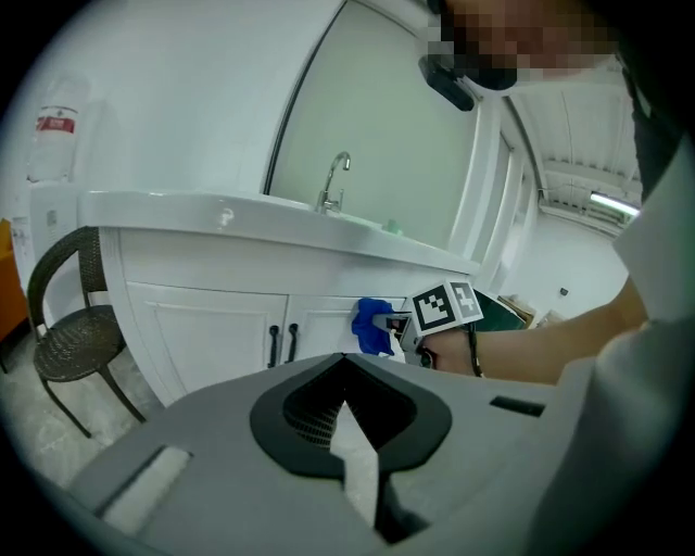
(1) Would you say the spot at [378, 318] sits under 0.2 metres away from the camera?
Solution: no
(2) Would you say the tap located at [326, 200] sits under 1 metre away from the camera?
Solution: yes
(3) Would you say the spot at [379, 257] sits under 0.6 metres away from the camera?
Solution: yes
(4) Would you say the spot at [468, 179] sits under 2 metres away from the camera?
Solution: yes
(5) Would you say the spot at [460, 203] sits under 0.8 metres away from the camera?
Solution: no
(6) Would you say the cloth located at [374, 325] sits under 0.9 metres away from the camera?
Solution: yes
